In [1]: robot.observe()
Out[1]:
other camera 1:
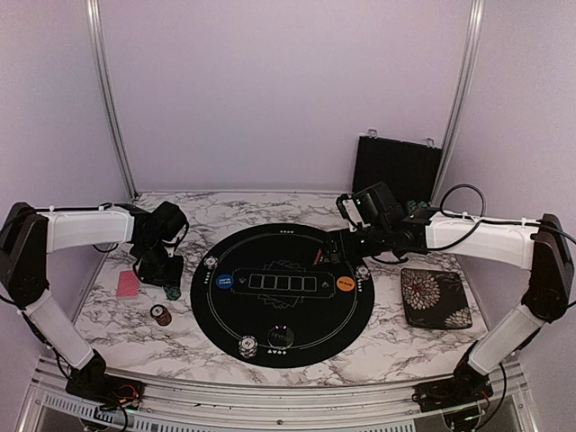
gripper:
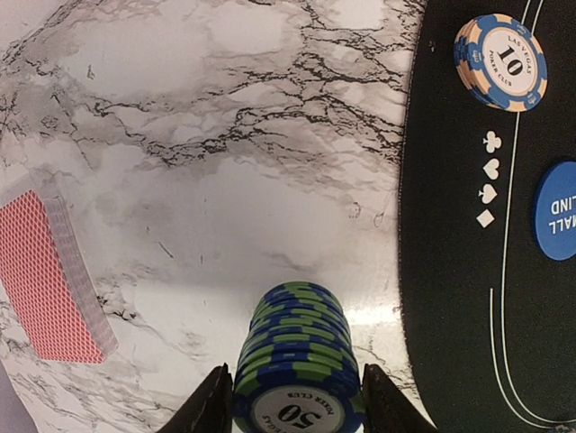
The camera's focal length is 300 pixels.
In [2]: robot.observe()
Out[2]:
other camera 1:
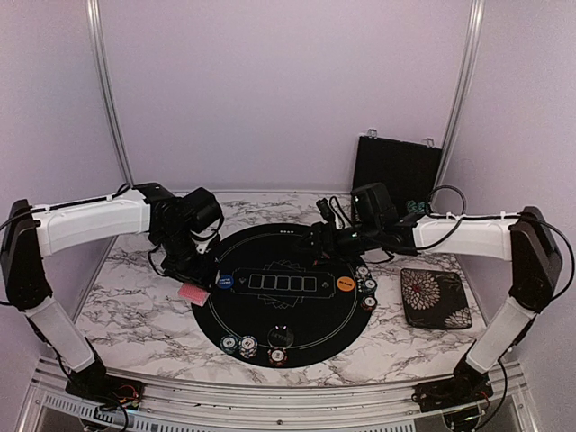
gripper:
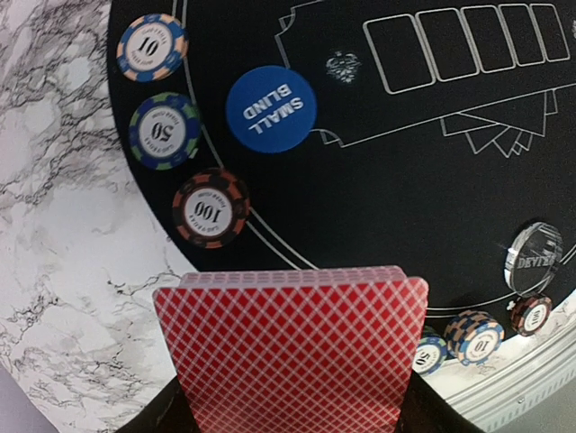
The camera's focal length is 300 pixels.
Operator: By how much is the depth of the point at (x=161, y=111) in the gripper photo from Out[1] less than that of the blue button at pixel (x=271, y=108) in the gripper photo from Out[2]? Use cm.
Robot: 4.3 centimeters.
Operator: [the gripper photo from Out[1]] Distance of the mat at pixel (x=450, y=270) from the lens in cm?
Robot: 11.8 centimeters.
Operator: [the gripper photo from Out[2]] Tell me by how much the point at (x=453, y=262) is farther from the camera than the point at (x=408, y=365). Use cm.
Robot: 11.9 centimeters.
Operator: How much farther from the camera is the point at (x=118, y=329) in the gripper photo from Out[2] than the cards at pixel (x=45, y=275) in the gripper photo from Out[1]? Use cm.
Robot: 8.5 centimeters.
